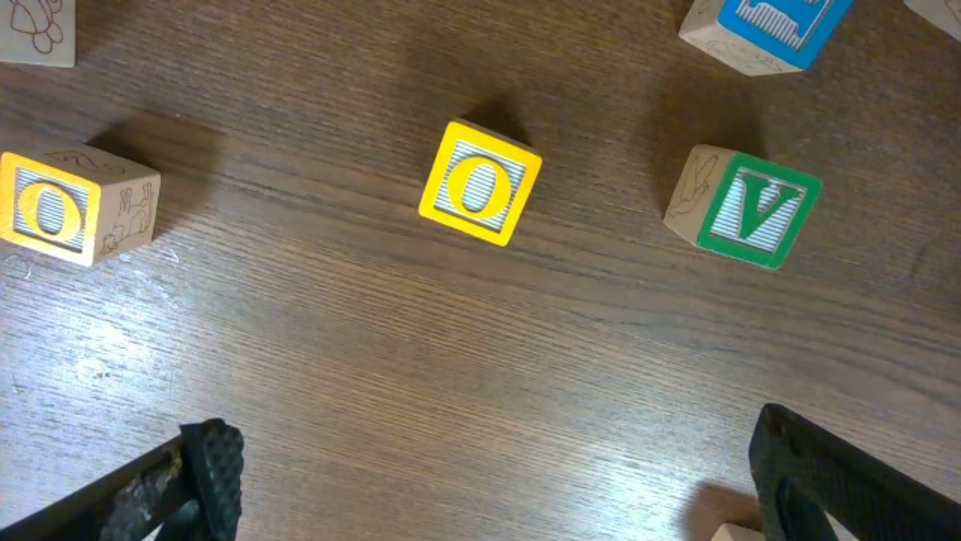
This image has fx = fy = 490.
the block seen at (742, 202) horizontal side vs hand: right
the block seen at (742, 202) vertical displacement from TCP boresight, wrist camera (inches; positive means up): +1.0
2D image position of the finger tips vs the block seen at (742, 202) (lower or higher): lower
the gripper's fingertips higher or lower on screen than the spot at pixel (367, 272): lower
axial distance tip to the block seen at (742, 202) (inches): 2.8
